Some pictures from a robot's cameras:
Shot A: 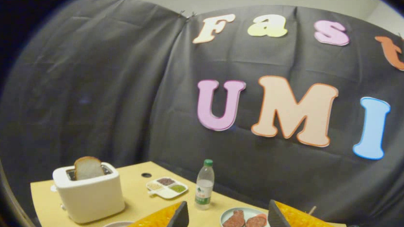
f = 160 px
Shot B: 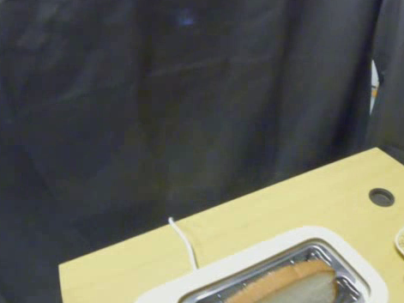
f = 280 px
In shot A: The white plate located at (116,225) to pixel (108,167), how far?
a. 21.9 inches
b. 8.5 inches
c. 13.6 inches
b.

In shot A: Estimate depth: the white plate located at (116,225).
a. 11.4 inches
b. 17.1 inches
a.

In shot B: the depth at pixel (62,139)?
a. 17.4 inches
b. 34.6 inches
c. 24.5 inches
c.

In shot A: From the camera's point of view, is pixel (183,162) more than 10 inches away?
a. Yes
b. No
a.

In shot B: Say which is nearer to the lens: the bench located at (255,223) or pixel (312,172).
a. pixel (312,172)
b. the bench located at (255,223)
b.

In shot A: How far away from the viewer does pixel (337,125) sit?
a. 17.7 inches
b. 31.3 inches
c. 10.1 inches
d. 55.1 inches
a.

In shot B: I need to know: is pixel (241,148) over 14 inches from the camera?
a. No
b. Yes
b.

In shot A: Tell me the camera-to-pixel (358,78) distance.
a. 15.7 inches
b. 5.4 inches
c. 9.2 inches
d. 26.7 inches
a.

